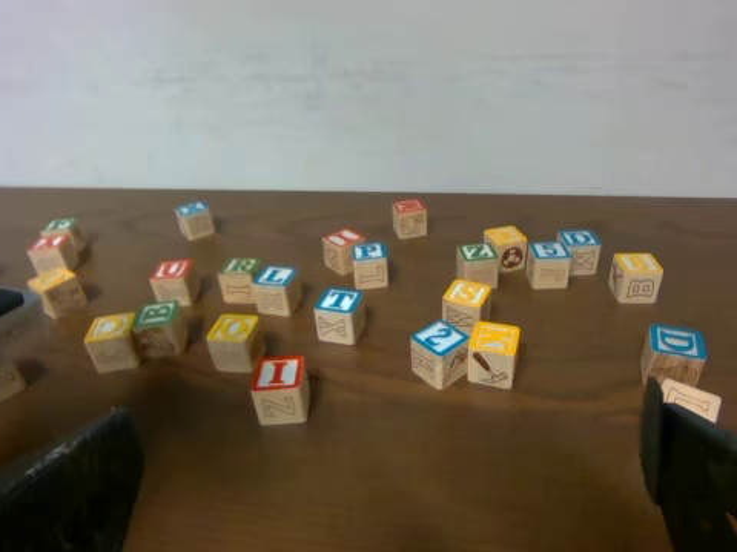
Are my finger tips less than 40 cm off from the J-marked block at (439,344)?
yes

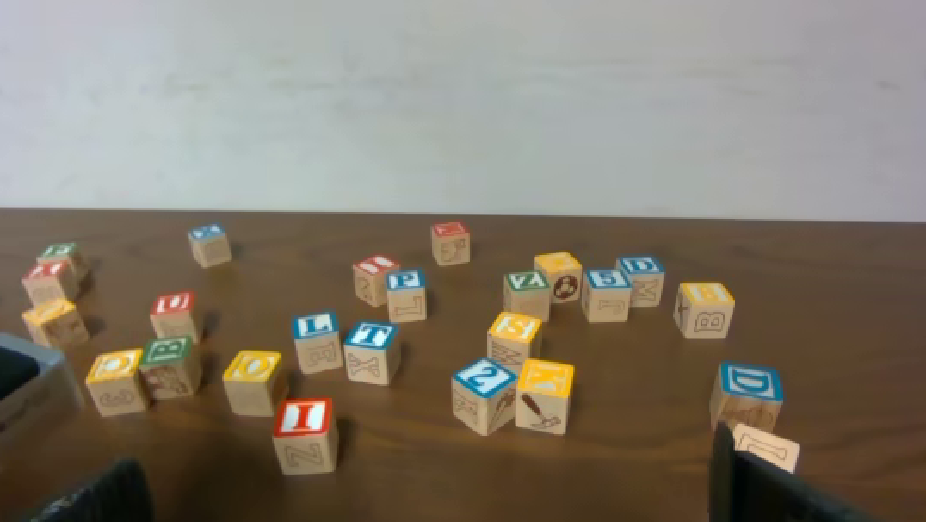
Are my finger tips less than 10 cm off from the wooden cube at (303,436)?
no

